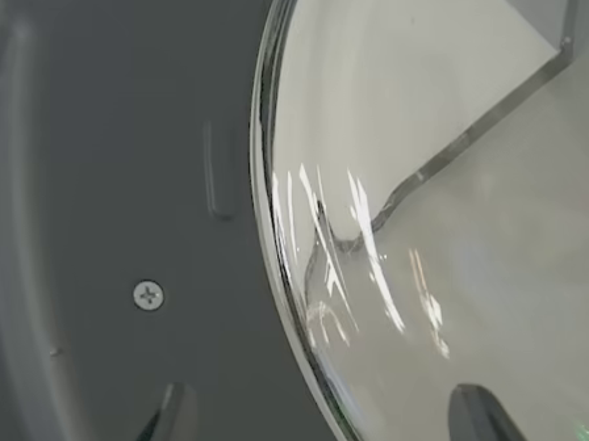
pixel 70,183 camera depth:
0.158 metres.
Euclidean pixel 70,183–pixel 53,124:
0.015 metres.
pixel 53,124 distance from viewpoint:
0.160 metres.
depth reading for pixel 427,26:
0.205 metres.
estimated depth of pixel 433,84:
0.200 metres.
